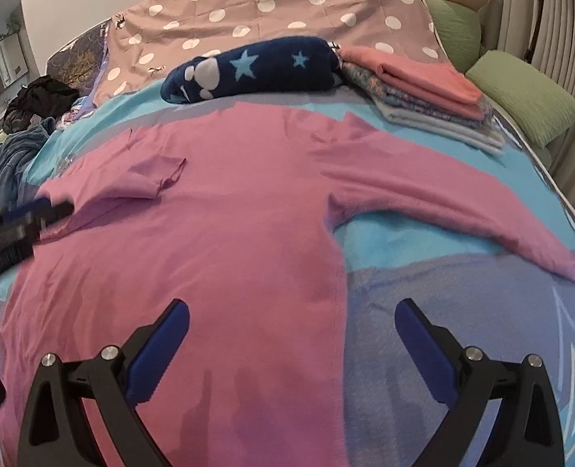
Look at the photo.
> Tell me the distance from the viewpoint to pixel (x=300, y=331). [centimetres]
13.4 centimetres or so.
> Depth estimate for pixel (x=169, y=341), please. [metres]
Around 0.089 metres.
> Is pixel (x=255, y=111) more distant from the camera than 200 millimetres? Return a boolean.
true
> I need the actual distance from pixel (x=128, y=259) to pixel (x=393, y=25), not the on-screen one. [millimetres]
Looks like 1102 millimetres.
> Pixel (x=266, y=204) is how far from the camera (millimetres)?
193 millimetres.
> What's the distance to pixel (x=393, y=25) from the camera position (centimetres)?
Maybe 65.9 centimetres.
